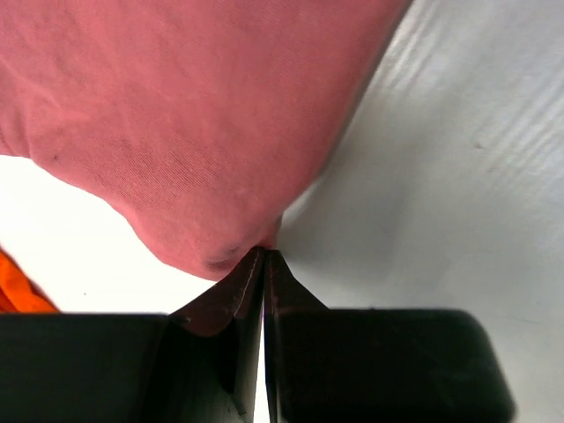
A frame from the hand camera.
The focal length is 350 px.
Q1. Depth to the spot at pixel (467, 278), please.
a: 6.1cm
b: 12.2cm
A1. b

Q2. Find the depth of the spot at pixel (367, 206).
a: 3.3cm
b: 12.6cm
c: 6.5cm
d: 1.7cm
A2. b

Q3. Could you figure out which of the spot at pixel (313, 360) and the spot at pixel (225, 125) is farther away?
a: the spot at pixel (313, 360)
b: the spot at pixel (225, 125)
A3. b

